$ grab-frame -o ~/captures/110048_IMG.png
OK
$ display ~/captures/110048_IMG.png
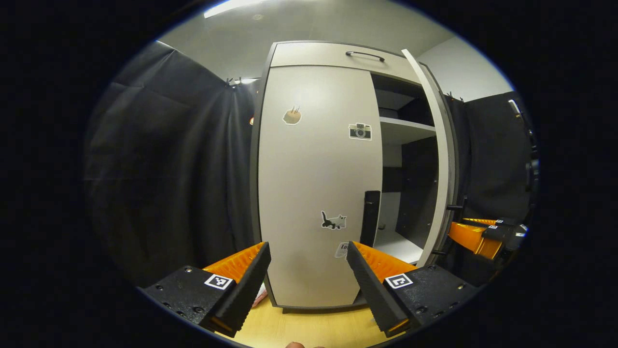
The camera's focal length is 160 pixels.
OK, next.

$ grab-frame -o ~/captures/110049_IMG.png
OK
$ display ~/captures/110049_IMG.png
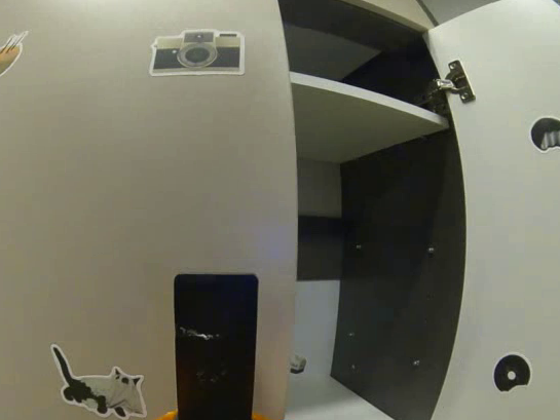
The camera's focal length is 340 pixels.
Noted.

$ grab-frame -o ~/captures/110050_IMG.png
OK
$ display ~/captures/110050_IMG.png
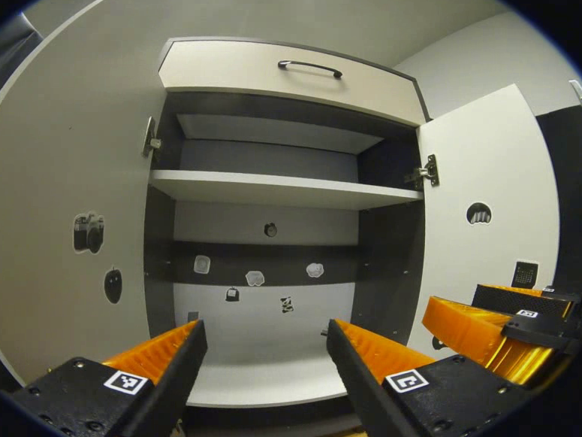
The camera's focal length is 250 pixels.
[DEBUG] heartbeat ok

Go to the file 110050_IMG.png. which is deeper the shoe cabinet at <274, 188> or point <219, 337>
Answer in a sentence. The farther one is point <219, 337>.
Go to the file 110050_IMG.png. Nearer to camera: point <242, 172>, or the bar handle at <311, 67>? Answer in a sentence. The nearer one is the bar handle at <311, 67>.
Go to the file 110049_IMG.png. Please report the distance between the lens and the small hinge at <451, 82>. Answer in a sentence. The depth is 323 mm.
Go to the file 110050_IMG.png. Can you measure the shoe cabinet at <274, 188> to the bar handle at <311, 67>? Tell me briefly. Somewhere around 270 mm.
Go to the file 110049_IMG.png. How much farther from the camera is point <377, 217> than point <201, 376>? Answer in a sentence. Depth difference is 359 mm.
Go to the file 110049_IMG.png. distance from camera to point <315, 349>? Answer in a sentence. That's 513 mm.
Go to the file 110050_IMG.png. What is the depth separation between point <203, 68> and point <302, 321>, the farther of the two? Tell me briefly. by 283 mm
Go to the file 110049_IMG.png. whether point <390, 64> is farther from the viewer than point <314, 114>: yes
